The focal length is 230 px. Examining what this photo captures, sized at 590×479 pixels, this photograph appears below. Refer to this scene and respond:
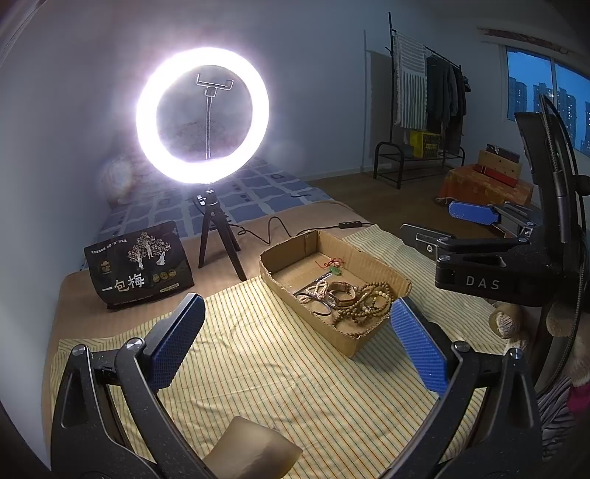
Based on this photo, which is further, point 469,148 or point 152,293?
point 469,148

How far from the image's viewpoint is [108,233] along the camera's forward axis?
715 millimetres

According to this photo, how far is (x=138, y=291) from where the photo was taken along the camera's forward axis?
1.270ft

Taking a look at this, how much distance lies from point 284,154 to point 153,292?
1638 mm

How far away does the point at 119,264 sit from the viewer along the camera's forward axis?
1.197 feet

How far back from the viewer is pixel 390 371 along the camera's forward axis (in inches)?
10.97

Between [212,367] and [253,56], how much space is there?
1843 mm

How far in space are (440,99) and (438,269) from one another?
7.836 feet

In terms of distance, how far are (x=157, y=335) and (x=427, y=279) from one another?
1.703 ft

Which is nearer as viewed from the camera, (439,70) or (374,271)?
(374,271)

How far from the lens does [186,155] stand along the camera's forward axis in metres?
0.355

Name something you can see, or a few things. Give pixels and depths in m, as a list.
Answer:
- black printed pouch [140,269]: 0.388 m
- yellow striped cloth [295,369]: 0.298 m

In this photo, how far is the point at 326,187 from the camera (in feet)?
6.229

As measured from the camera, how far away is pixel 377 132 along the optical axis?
212.6 centimetres

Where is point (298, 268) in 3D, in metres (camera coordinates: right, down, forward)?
(0.005, 0.079, 0.493)

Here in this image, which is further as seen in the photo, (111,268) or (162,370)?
(111,268)

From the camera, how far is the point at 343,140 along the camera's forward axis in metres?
2.012

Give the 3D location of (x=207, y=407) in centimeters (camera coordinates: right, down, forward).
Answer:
(-12.6, 24.9, 23.4)
